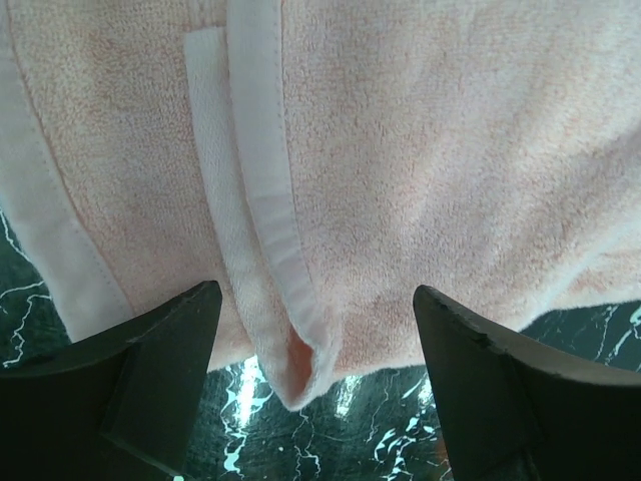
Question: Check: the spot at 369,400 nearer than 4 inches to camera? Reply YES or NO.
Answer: NO.

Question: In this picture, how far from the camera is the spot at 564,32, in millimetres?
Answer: It's 126 millimetres away.

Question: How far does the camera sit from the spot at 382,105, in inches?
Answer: Close to 4.9 inches.

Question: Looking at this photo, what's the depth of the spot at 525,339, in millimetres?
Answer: Depth: 94 millimetres.

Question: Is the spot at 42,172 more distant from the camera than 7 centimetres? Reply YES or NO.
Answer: YES.

